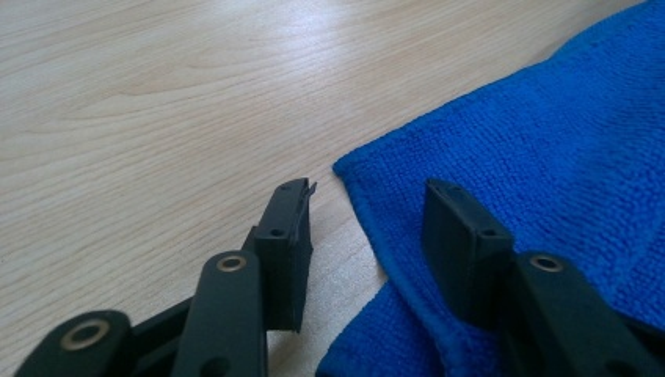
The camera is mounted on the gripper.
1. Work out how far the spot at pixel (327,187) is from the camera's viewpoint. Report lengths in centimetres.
12.2
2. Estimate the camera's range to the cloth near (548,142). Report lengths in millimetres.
112
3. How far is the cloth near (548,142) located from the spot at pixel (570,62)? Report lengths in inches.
2.3
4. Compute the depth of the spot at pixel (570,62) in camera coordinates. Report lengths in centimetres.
14.5
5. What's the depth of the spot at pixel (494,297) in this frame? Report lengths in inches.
2.8
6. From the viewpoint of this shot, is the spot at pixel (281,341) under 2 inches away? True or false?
false
